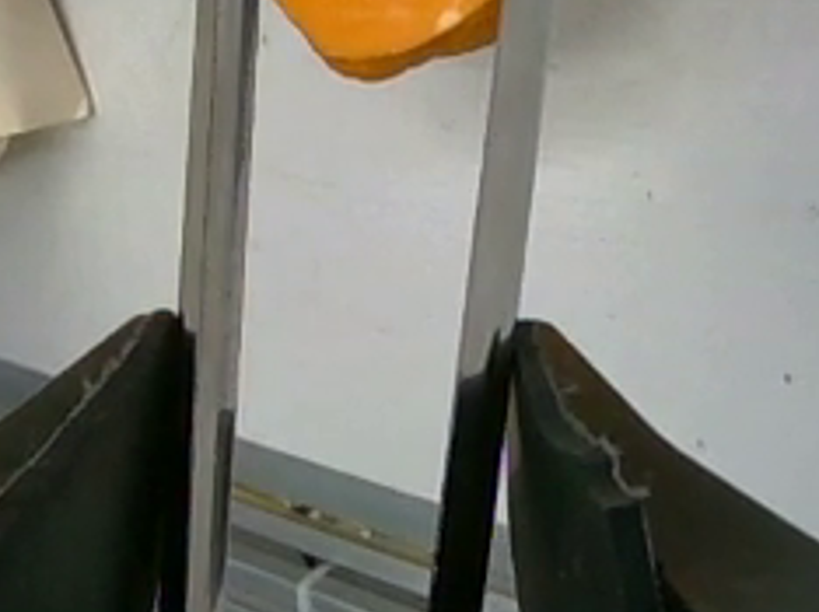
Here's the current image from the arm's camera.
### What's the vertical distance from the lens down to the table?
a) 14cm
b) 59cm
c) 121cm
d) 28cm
d) 28cm

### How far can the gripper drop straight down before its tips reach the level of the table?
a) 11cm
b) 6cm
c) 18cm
c) 18cm

